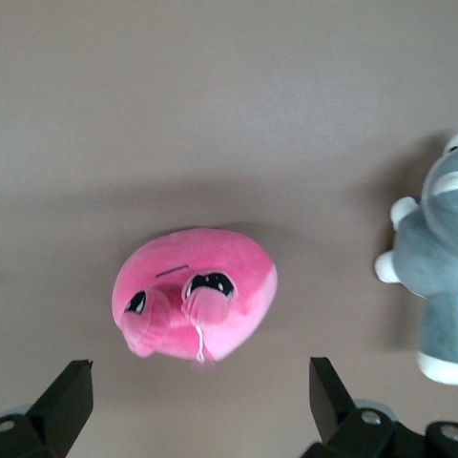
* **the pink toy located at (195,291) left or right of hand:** left
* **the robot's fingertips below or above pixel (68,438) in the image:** above
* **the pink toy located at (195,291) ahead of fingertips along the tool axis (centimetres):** 14.8
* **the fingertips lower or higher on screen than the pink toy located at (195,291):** lower
